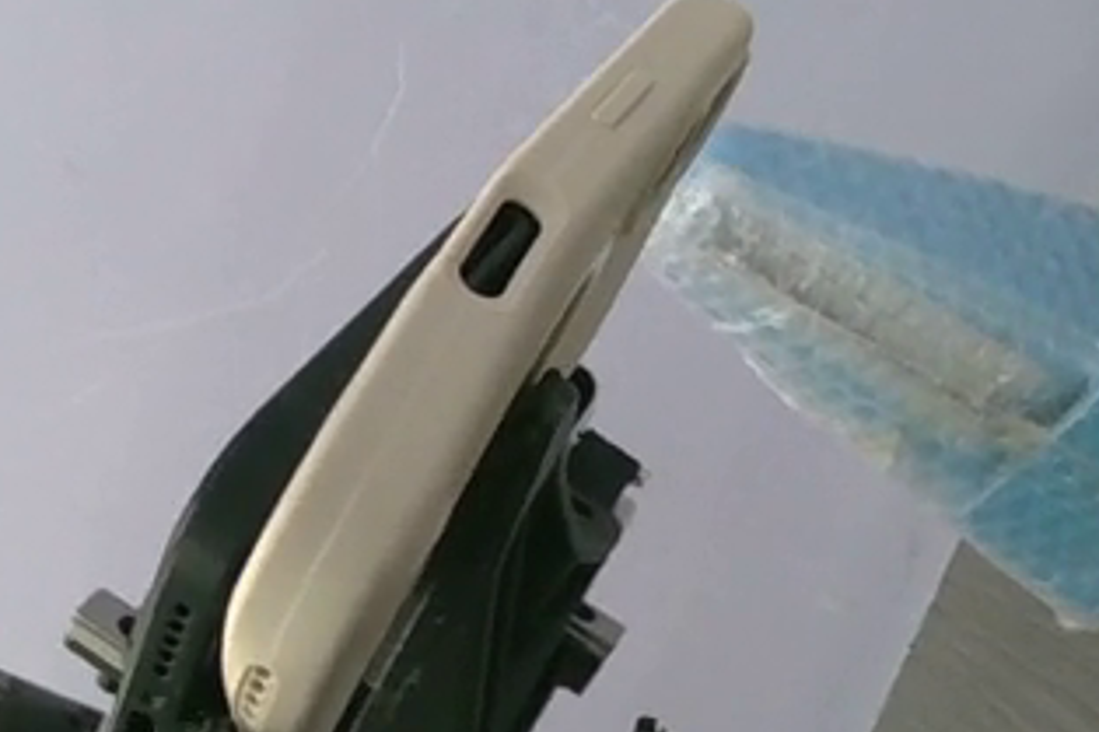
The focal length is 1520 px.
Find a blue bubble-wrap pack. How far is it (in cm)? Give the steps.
Position in the image: (1034, 341)
Edge pixels: (883, 468), (1091, 209)
Size in the image = sqrt((1091 - 883)^2 + (468 - 209)^2) = 332 px
Physical size ≈ 10.7 cm
Distance = focal length * physical size / size in the image = 1520 * 10.7 / 332 = 49.0 cm
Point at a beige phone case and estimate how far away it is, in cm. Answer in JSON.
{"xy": [509, 302], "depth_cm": 15.9}
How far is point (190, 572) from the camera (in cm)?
24.1
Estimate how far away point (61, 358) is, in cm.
68.8
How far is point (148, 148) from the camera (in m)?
0.671
